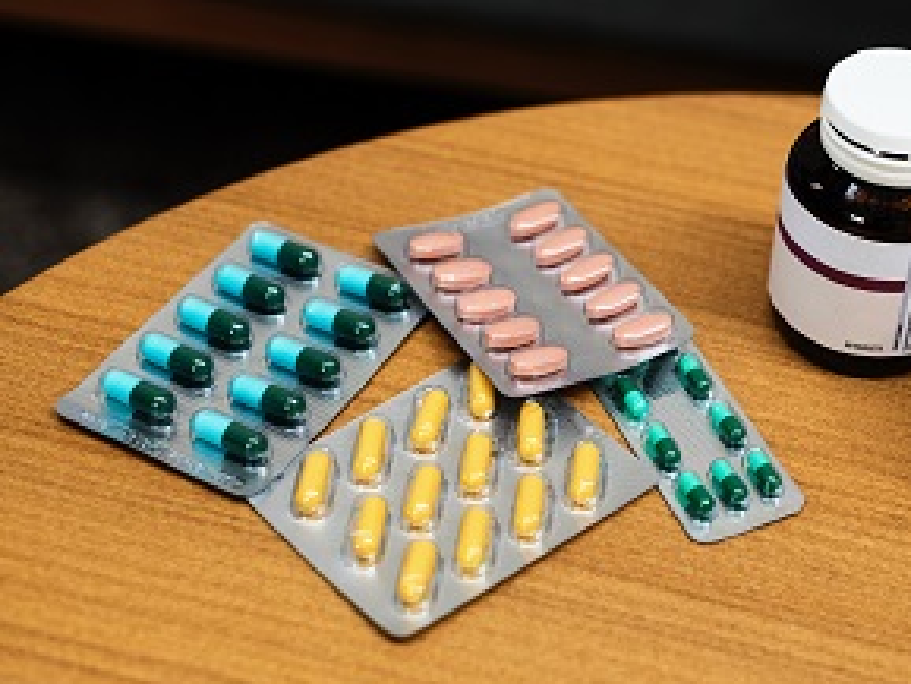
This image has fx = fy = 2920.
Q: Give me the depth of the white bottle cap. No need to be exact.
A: 67 cm
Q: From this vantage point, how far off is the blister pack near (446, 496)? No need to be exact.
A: 68 cm
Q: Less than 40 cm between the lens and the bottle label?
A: no
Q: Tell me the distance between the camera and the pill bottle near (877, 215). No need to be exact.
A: 68 cm
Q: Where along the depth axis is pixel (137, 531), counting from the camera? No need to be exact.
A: 66 cm
